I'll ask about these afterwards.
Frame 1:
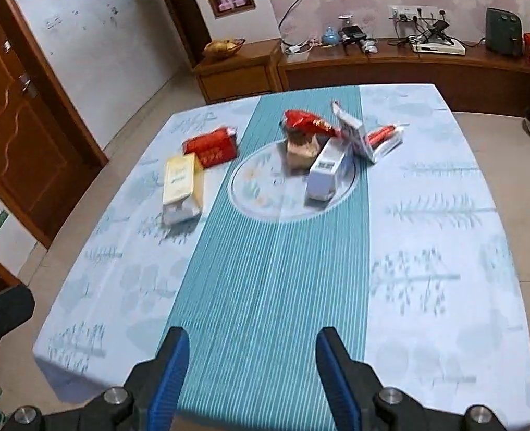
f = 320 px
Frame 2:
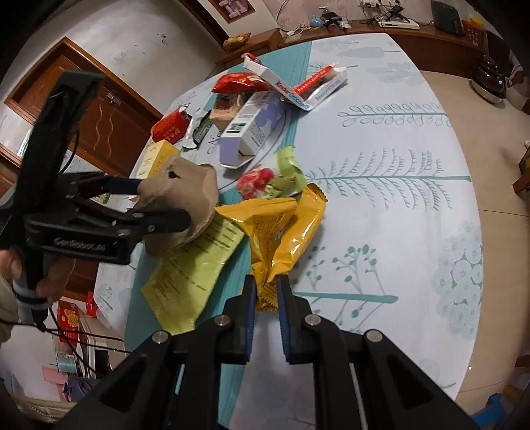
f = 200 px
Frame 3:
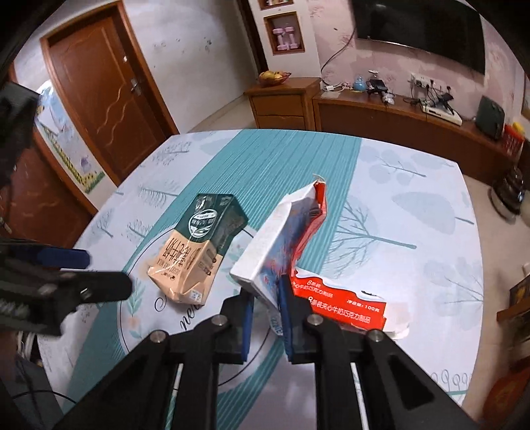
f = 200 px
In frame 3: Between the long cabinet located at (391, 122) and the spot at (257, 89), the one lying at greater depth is the spot at (257, 89).
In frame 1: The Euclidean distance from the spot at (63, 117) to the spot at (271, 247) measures 2.3 m.
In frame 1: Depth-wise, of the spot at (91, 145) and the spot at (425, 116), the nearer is the spot at (425, 116).
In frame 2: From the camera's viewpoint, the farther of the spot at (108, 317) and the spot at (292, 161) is the spot at (108, 317).
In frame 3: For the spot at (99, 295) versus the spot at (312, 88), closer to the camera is the spot at (99, 295).
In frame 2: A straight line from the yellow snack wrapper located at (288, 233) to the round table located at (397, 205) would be 0.1 m long.
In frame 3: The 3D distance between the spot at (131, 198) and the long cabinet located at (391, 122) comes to 1.5 m.
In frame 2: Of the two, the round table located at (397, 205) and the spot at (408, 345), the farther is the round table located at (397, 205).
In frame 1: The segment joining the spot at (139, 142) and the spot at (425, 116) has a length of 2.3 m.
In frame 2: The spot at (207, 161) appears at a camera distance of 0.3 m.
